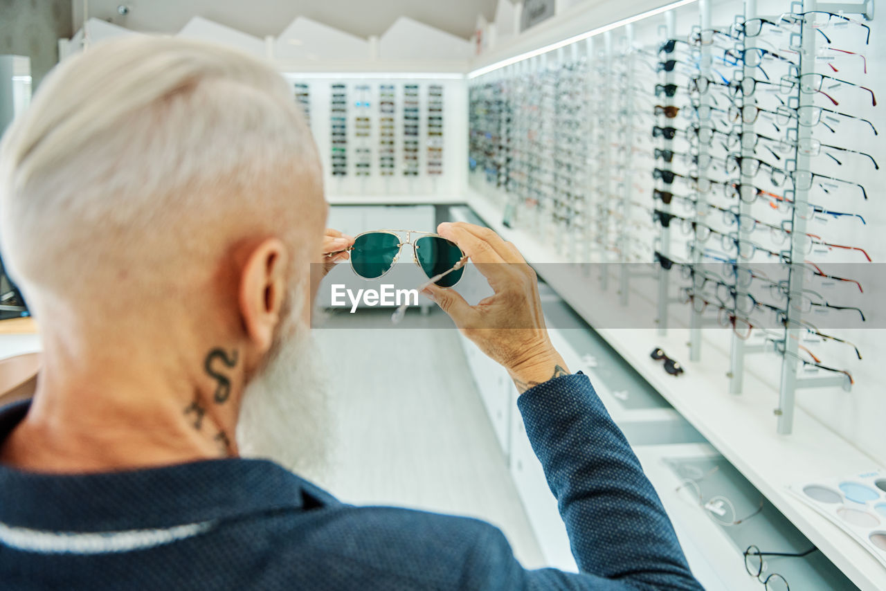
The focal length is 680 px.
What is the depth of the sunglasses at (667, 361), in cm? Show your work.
Edge pixels: (653, 349), (679, 374)
Physical size ≈ 13.0 cm
Size in pixels = √((679 − 653)² + (374 − 349)²) = 36 px
Depth = focal length × physical size ÷ size in pixels = 680 × 13.0 ÷ 36 = 245.6 cm
